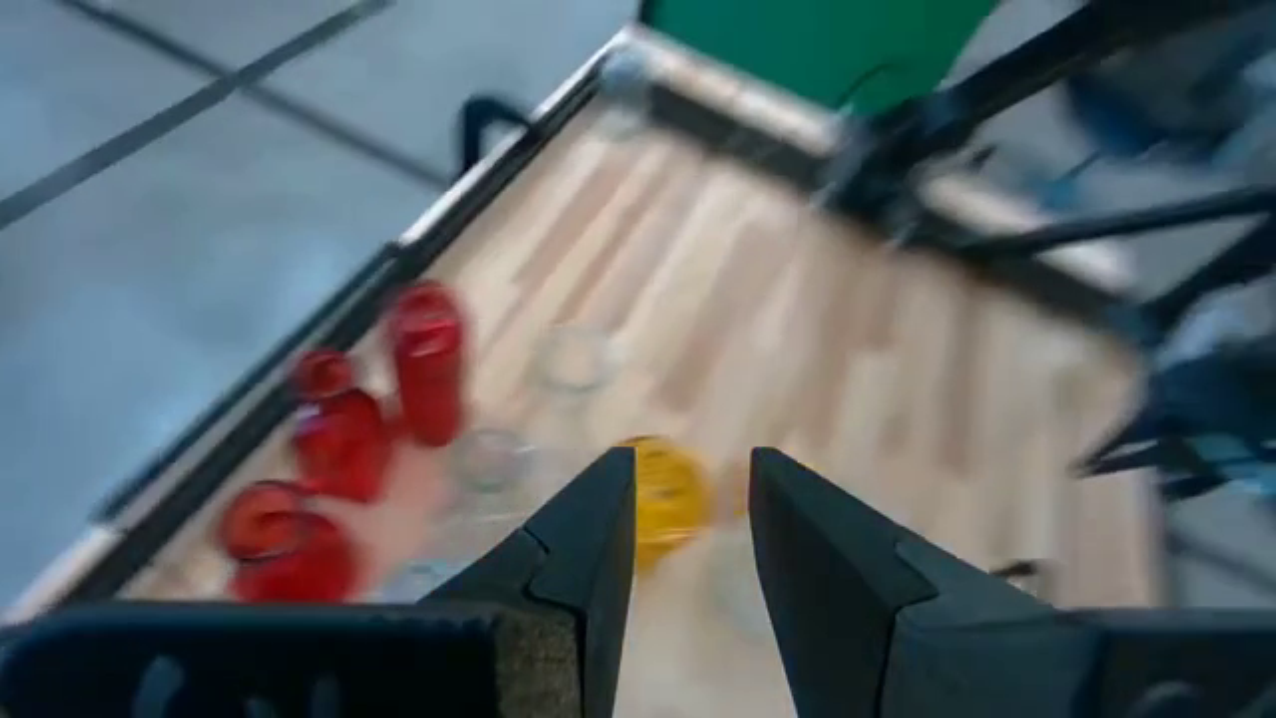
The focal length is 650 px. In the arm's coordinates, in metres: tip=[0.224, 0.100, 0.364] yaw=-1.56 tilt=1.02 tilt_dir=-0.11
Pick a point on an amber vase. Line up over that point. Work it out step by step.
Amber vase: at (668, 491)
Where the gripper would land: below the picture
Gap right in the picture ≈ 0.050 m
Gap up in the picture ≈ 0.118 m
Picture right, in the arm's axes = (cos(yaw), sin(yaw)) = (cos(-1.56), sin(-1.56)) = (0.011, -1.000)
Picture up, in the arm's axes = (-sin(yaw), cos(yaw)) = (1.000, 0.011)
Move = gap right * picture right + gap up * picture up = 0.050 * (0.011, -1.000) + 0.118 * (1.000, 0.011) = (0.119, -0.049) m
Goal = tip + move = (0.224, 0.100) + (0.119, -0.049) = (0.343, 0.051) m
Distance to move = sqrt(0.119^2 + (-0.049)^2) = 0.129 m
Lined up before moving (within 0.02 m)? 0.129 >= 0.02, so no
